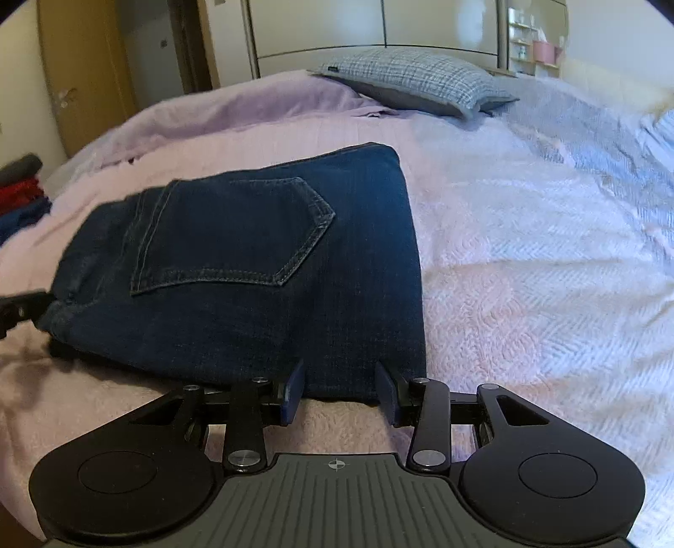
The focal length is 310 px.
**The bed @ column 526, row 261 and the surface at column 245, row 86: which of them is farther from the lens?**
surface at column 245, row 86

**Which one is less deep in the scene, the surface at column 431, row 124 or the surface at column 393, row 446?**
surface at column 393, row 446

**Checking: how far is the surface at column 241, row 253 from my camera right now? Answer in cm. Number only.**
17.4

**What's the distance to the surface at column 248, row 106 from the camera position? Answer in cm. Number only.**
57.1

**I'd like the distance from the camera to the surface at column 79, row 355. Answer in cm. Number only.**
14.4

